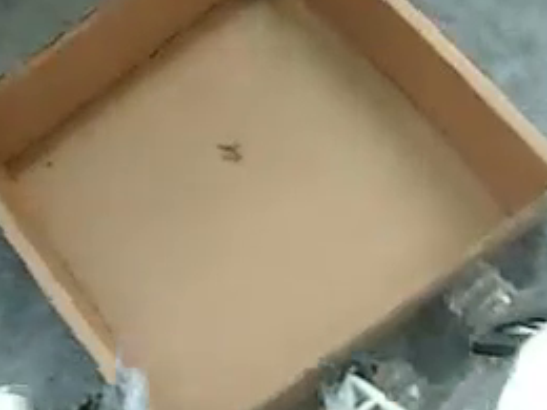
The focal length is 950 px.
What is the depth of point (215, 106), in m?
0.370
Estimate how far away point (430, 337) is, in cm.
32.6
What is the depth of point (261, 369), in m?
0.332
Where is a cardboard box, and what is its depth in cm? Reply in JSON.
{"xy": [255, 160], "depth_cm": 35.9}
